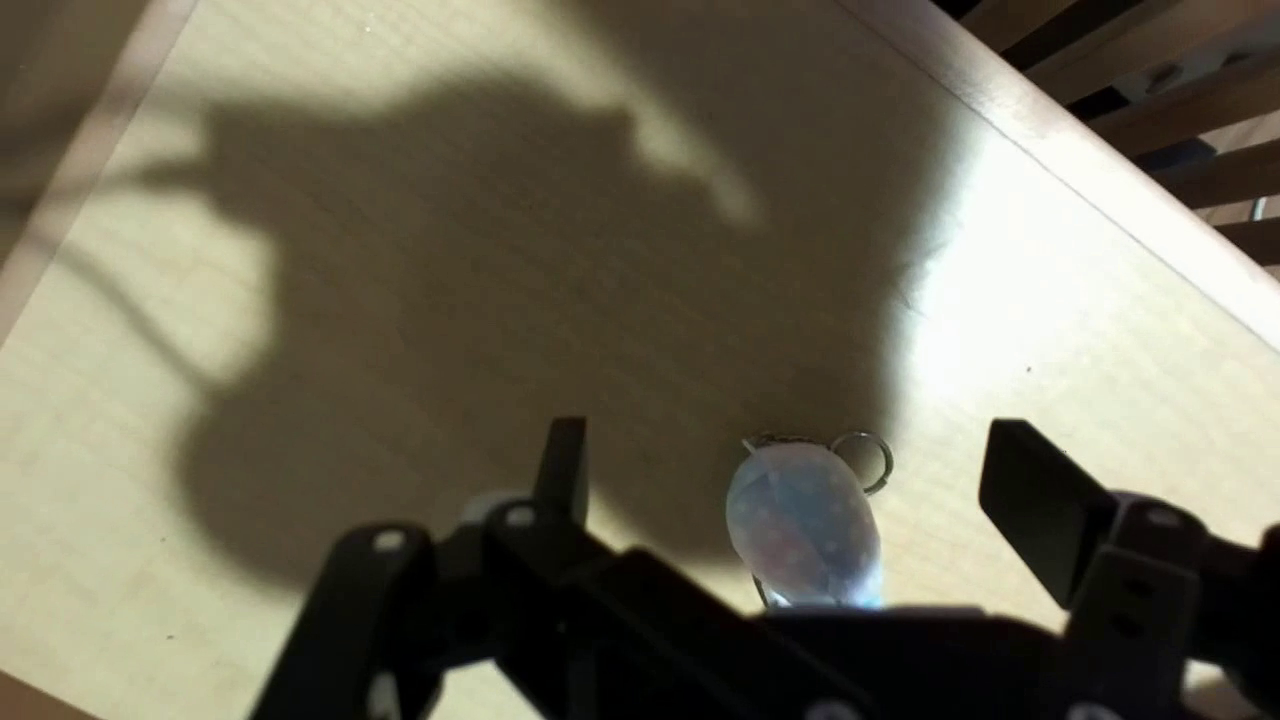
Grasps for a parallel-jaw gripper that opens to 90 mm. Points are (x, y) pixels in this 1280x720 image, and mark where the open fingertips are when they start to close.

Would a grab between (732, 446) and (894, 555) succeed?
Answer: Yes

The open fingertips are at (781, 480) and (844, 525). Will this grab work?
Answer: No

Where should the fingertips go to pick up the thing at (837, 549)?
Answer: [[705, 541], [881, 472]]

